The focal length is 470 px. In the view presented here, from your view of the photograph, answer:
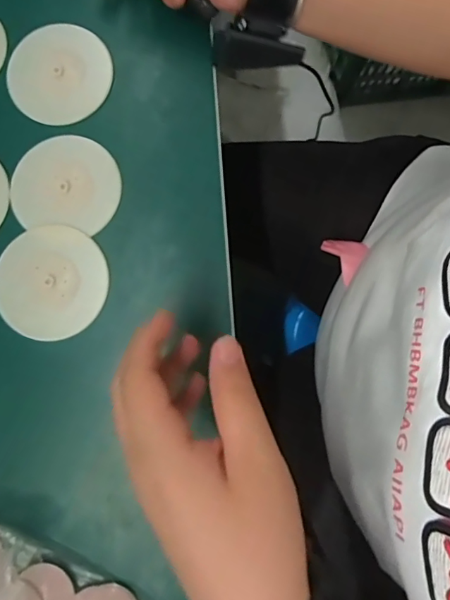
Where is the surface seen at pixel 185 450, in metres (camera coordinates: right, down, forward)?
(-0.018, 0.065, 0.230)

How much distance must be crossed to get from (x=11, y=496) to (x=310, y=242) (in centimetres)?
38.7

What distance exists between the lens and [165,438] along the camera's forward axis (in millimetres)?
230

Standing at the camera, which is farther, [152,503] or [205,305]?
[205,305]

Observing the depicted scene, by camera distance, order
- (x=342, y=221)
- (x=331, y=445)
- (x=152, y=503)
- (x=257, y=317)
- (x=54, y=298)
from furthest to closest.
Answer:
(x=257, y=317) > (x=342, y=221) > (x=331, y=445) > (x=54, y=298) > (x=152, y=503)

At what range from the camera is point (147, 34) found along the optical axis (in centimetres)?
37.1

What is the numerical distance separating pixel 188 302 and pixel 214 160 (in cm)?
11.5

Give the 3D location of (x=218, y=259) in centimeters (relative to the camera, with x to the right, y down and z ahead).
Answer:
(-0.5, -3.4, 37.1)

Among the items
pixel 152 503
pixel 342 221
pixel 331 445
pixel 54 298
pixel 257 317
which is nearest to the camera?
pixel 152 503

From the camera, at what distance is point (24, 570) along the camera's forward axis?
358 millimetres

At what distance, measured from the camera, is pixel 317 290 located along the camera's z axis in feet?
1.946

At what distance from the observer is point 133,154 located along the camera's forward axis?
14.49 inches

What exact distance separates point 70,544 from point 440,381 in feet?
0.914

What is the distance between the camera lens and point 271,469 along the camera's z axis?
23.9cm

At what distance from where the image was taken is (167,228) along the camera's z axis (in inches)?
14.64

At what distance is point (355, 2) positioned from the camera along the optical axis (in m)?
0.318

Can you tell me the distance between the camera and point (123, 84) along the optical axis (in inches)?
14.69

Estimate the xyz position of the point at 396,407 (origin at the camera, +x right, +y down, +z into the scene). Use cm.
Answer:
(9.1, 5.4, 26.7)

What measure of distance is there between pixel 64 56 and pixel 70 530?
0.360 metres

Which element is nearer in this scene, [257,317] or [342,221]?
[342,221]

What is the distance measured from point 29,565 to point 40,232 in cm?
23.1

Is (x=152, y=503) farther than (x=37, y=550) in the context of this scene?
No
